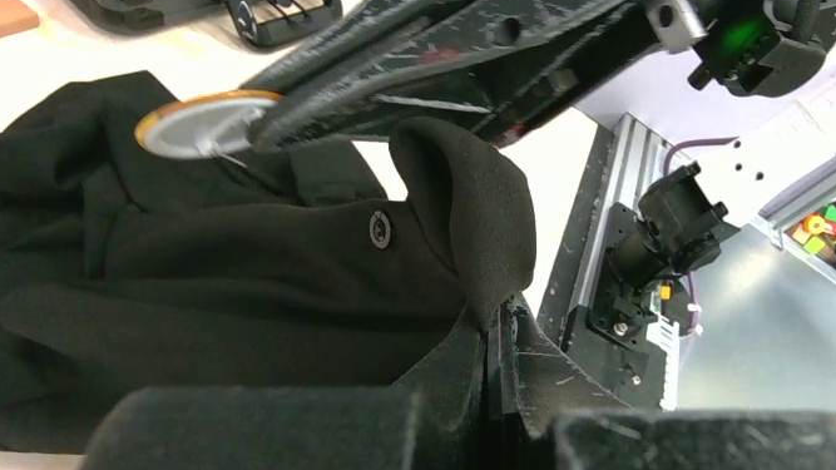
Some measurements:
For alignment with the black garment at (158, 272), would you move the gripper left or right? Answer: left
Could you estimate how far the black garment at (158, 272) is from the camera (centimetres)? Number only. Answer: 32.3
